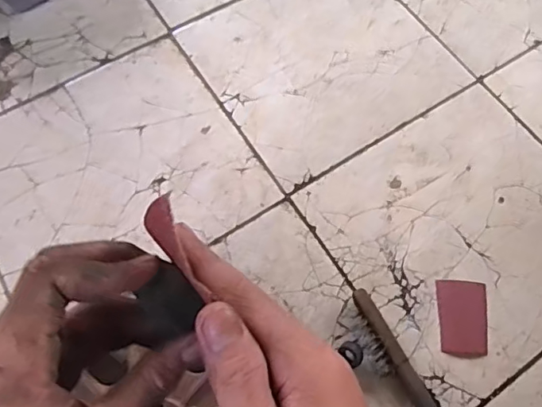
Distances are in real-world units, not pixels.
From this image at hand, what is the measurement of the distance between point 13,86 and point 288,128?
0.490m

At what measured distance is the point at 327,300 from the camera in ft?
2.414

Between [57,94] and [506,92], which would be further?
[57,94]

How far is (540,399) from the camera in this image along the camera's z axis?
0.647m

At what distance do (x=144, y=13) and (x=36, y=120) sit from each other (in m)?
0.271

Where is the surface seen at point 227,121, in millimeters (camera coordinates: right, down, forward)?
(-67, -140, 883)

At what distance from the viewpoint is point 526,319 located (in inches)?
27.00

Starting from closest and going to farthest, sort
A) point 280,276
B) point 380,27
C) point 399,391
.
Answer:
1. point 399,391
2. point 280,276
3. point 380,27

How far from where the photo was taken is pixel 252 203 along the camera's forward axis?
32.01 inches

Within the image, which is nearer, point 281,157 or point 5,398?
point 5,398

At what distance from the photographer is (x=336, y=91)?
2.877 feet

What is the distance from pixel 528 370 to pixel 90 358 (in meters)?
0.614

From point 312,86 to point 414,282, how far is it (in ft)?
1.254

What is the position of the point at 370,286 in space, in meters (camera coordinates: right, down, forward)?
(0.148, 0.121, 0.736)

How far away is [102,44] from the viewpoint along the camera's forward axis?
3.230 ft

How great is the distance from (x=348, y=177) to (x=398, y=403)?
1.122 ft

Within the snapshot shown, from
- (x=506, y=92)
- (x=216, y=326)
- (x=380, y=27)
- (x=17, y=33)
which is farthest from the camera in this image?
(x=17, y=33)

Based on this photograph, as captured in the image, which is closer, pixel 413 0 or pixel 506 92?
pixel 506 92

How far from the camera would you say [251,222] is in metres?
0.805

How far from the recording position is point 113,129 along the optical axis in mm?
905

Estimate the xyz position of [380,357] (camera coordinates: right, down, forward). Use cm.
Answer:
(14.7, 20.3, 66.9)

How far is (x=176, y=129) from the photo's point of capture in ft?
2.926

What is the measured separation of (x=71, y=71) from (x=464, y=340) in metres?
0.797
